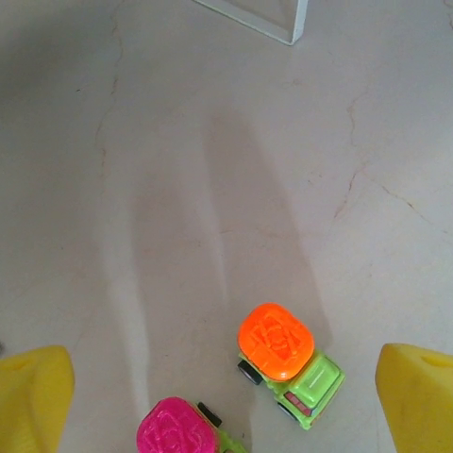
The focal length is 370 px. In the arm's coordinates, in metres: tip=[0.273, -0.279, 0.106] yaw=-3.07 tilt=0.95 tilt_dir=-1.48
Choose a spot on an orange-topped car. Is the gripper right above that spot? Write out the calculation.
Orange-topped car: pixel (280, 356)
Going straight down, the gripper lands at: (230, 394)
Error right in the picture ≈ 0.021 m
Error up in the picture ≈ 0.011 m
Picture right, in the arm's axes = (cos(yaw), sin(yaw)) = (cos(-3.07), sin(-3.07)) = (-0.997, -0.072)
Picture up, in the arm's axes = (-sin(yaw), cos(yaw)) = (0.072, -0.997)
Move = error right × picture right + error up × picture up = 0.021 × (-0.997, -0.072) + 0.011 × (0.072, -0.997) = (-0.020, -0.012) m
Target = tip + move = (0.273, -0.279) + (-0.020, -0.012) = (0.253, -0.291) m
Length of the move = √((-0.020)² + (-0.012)²) = 0.023 m
Lined up (within 0.02 m)? 0.023 ≥ 0.02, so no
